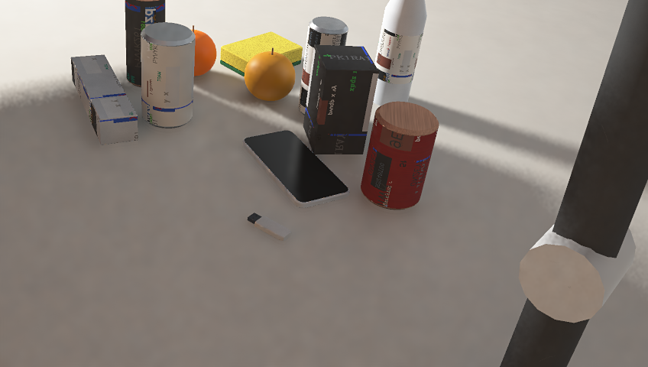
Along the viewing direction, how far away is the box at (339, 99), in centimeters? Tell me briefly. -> In camera coordinates, the box at (339, 99) has a depth of 89.1 centimeters.
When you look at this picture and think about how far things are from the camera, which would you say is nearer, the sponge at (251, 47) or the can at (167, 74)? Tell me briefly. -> Depth-wise, of the sponge at (251, 47) and the can at (167, 74), the nearer is the can.
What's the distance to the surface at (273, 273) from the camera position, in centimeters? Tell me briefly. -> The surface at (273, 273) sits 73.3 centimeters from the camera.
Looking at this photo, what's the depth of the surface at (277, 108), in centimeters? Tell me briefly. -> The surface at (277, 108) is at a depth of 101.9 centimeters.
